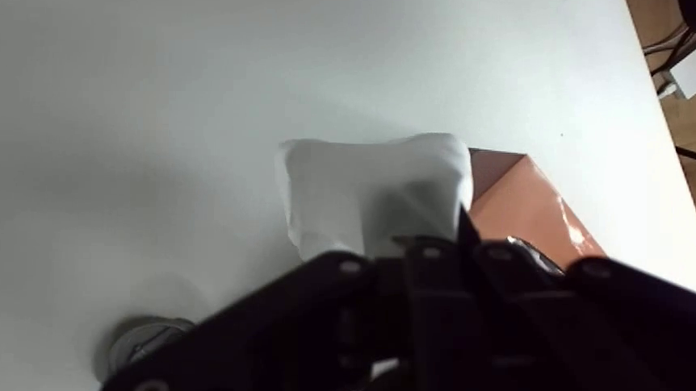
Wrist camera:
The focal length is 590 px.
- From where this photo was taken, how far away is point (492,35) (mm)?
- 582 millimetres
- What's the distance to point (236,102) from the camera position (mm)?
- 544 millimetres
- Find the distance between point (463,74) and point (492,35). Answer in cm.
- 5 centimetres
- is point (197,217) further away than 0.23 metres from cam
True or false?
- true
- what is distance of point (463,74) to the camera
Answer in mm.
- 581 millimetres
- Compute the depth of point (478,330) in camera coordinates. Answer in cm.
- 10 centimetres
